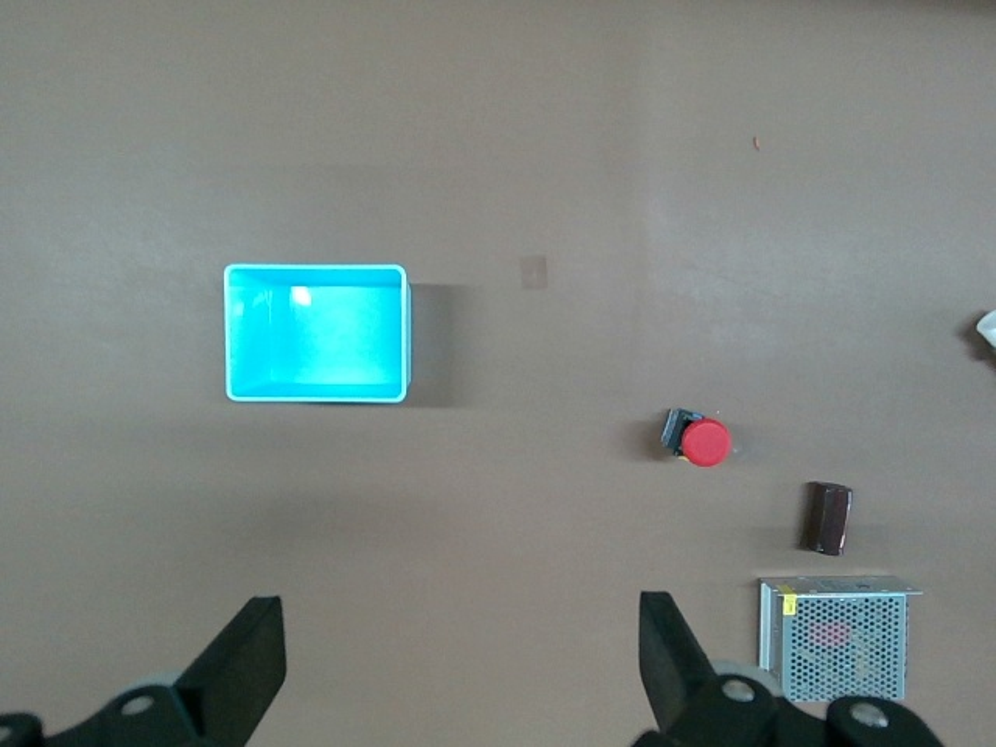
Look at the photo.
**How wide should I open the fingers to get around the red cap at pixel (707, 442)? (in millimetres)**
38

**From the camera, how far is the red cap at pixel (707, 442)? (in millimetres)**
473

